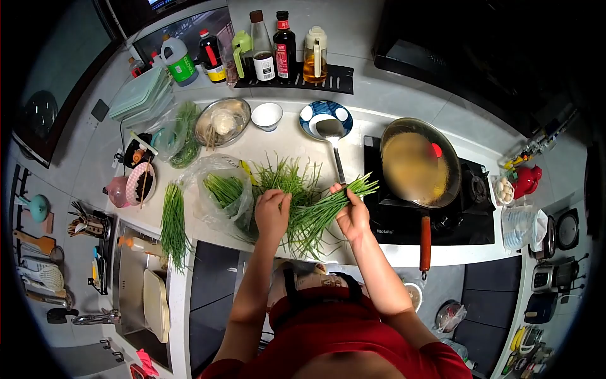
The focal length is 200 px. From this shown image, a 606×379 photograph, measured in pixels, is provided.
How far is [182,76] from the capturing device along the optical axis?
0.65 meters

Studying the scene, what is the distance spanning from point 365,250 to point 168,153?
26.91 inches

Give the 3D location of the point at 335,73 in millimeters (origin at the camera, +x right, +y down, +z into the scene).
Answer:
(113, -410, 581)

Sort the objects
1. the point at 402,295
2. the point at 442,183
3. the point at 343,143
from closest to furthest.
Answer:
the point at 402,295, the point at 442,183, the point at 343,143

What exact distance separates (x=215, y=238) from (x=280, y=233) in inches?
14.35

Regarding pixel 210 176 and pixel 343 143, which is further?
pixel 343 143

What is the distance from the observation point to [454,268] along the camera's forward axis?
129.1 cm

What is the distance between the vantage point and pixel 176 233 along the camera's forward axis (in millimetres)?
619

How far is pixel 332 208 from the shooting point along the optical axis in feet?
1.48

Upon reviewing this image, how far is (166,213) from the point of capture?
63.2cm

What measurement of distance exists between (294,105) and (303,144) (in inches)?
7.69

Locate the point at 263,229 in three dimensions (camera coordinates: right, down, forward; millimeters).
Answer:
(-83, 82, 402)

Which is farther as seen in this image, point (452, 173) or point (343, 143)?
point (343, 143)

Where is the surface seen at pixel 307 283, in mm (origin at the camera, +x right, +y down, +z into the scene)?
(11, 248, 479)

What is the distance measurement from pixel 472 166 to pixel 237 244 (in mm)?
1152

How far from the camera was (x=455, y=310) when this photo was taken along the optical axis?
3.361 feet

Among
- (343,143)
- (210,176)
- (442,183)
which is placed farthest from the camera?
(343,143)

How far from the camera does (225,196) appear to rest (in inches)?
25.85

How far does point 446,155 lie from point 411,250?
36.0cm

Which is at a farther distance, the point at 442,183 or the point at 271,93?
the point at 271,93

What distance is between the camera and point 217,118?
730mm

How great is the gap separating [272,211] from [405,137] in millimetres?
495

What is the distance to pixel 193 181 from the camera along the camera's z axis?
68.3cm
